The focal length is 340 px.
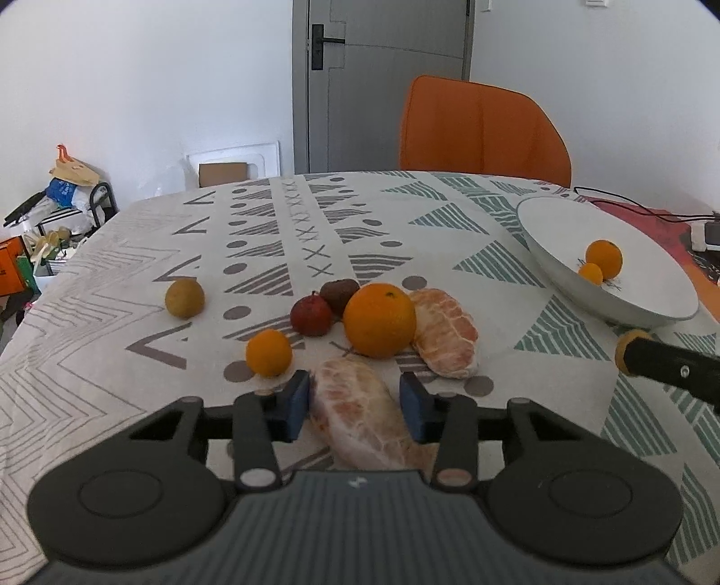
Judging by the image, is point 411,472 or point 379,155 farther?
point 379,155

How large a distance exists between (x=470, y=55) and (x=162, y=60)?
4.879 ft

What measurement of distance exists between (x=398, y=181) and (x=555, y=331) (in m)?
0.288

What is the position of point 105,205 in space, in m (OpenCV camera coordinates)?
(-1.269, -0.488, 1.289)

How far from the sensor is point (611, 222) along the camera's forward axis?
296 millimetres

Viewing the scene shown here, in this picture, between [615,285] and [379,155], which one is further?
[379,155]

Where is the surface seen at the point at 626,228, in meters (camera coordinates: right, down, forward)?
(0.306, -0.084, 0.287)

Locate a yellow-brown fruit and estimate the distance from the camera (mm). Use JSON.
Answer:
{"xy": [185, 298], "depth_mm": 196}

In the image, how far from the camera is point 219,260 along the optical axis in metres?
0.255

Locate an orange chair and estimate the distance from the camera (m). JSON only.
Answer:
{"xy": [482, 131], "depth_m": 0.686}

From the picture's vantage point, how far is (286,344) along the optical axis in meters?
0.170

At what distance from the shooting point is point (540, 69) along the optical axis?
903mm

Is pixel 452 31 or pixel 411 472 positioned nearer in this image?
pixel 411 472

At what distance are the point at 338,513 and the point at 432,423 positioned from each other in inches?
2.12

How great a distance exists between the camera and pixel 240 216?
32.3 centimetres

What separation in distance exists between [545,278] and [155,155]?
1.702 metres

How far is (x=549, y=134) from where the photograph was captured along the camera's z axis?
658 mm

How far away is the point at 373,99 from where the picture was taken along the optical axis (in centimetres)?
139.0

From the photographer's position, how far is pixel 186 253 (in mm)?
267
